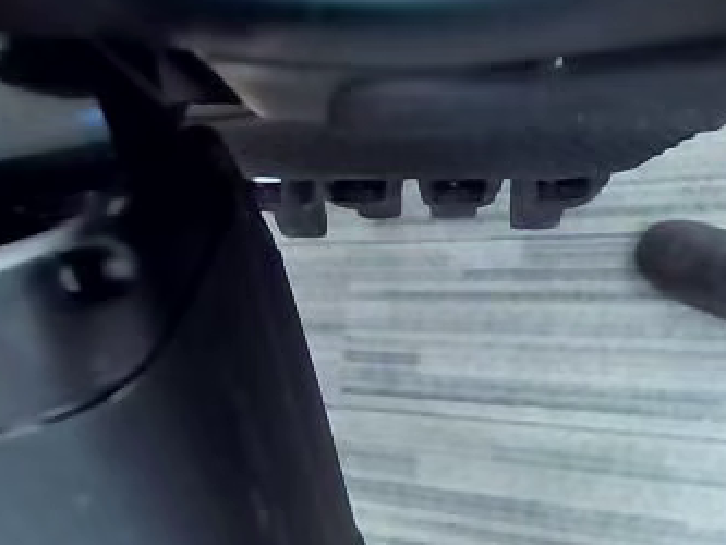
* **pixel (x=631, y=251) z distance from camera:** 56.2 cm
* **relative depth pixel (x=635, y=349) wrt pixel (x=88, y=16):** 50.6 cm
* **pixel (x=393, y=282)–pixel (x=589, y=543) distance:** 30.2 cm
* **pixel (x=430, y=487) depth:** 61.9 cm
